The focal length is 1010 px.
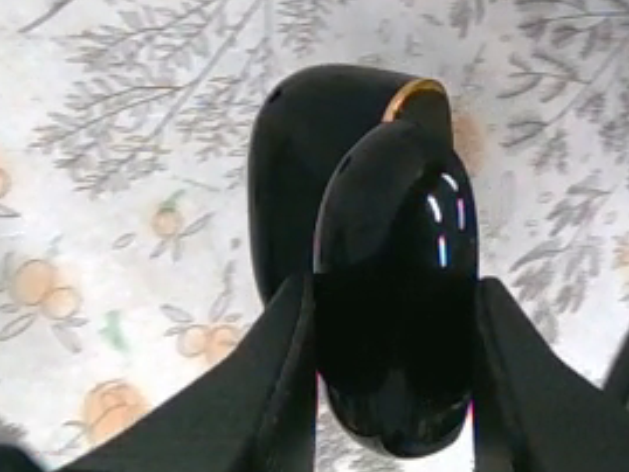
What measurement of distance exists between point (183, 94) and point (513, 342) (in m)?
0.219

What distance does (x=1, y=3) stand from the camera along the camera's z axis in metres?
0.290

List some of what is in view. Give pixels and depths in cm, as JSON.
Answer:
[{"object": "charging case", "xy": [394, 269], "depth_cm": 13.2}]

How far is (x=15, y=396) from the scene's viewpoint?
0.286 m

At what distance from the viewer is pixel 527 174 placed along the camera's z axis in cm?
38.7

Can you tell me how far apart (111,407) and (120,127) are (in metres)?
0.082

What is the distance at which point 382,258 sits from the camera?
0.131 meters

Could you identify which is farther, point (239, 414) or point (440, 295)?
point (440, 295)

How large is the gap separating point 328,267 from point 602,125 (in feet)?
0.991

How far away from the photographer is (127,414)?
0.989ft

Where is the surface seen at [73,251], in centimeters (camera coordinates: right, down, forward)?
(-6.8, 0.4, 29.6)

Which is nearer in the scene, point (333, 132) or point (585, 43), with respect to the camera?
point (333, 132)

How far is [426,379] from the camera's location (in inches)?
5.42

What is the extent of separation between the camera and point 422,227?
13.1 cm

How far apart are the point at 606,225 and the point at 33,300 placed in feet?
0.759

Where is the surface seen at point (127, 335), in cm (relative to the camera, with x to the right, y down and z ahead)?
(-5.3, 2.8, 30.3)

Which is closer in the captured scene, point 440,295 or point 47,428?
point 440,295

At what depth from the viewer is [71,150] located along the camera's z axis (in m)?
0.298
